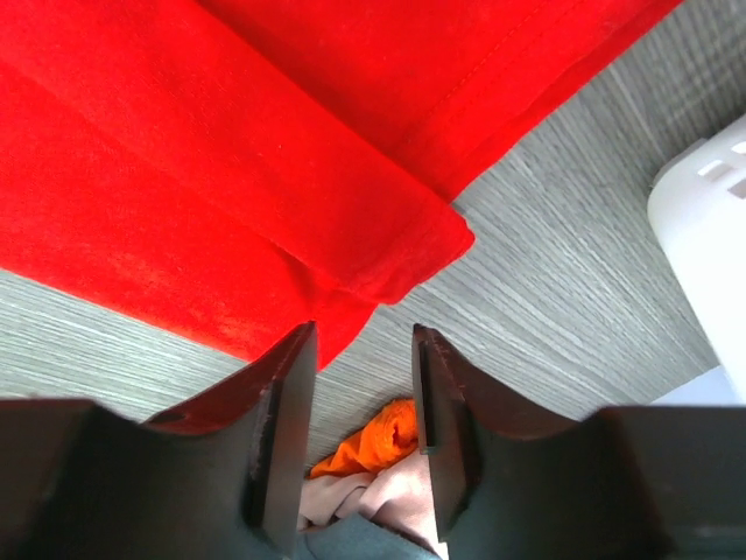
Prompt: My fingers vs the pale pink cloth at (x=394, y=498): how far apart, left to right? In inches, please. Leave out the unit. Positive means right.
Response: +0.5

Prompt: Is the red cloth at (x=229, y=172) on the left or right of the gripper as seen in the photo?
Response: left

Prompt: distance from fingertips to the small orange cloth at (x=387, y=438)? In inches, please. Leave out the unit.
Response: 3.4

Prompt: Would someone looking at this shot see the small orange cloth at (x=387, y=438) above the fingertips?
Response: no

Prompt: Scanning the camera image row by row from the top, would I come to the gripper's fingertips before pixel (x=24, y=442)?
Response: yes

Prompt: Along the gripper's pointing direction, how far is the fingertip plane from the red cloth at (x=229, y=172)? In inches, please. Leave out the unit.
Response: 0.8

